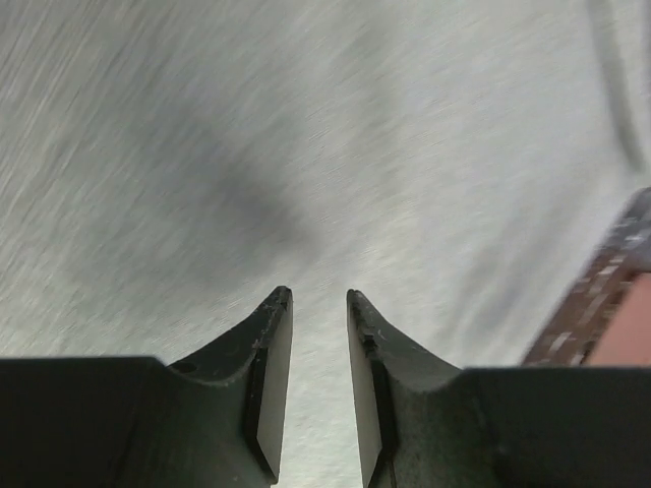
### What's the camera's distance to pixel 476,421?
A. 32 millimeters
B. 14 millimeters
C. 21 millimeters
A. 32 millimeters

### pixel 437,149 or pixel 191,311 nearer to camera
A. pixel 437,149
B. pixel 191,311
B. pixel 191,311

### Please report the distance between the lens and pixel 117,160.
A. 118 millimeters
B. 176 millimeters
A. 118 millimeters

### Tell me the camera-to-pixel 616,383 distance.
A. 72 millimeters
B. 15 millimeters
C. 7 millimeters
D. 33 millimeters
D. 33 millimeters

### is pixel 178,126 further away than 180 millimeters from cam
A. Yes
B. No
B. No

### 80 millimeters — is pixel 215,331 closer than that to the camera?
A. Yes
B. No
B. No

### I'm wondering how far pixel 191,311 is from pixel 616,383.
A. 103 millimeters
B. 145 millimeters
B. 145 millimeters

